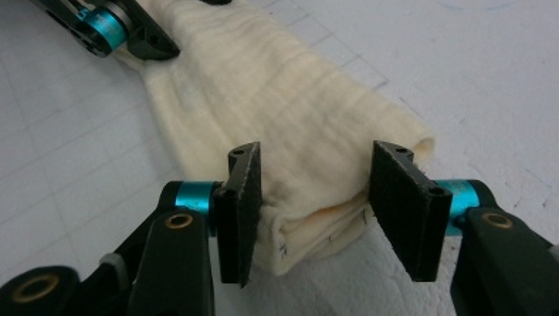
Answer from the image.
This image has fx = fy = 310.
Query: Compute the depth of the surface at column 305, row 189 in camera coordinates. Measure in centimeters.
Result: 9.6 centimeters
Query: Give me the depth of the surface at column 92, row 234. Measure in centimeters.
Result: 11.4 centimeters
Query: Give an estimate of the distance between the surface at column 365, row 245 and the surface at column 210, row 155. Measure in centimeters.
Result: 6.2 centimeters
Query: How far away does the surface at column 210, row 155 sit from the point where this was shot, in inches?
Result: 4.3 inches
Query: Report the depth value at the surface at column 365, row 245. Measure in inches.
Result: 4.2 inches
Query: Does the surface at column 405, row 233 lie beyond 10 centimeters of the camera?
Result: no
